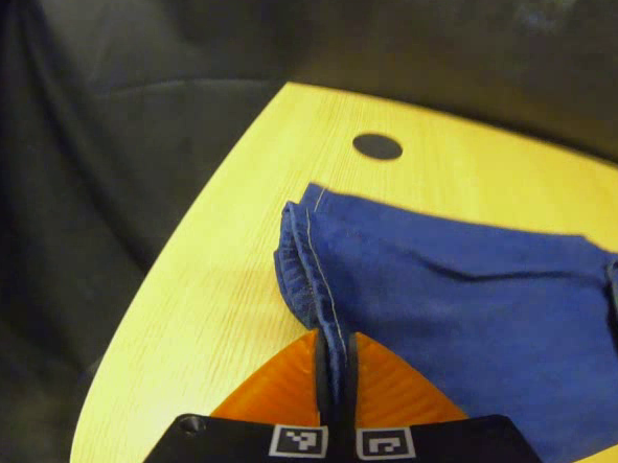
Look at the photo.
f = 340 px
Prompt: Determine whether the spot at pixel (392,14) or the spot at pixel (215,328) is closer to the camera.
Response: the spot at pixel (215,328)

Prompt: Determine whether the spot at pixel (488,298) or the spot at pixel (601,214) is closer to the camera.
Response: the spot at pixel (488,298)

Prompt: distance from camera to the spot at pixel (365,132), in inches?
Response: 14.3 inches

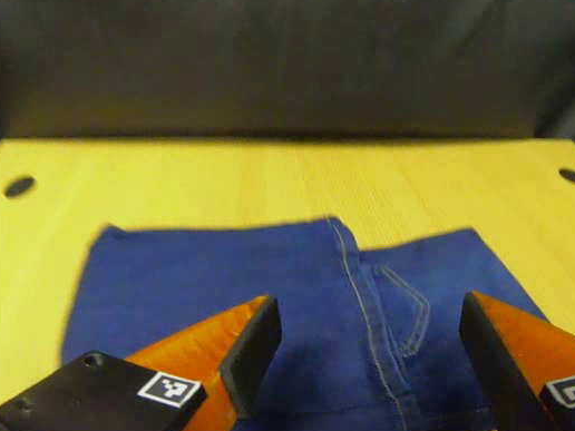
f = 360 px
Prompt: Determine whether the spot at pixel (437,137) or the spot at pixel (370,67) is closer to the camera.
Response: the spot at pixel (370,67)

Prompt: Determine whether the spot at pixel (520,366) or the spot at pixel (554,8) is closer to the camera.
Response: the spot at pixel (520,366)

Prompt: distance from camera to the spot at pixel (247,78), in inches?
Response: 16.1 inches

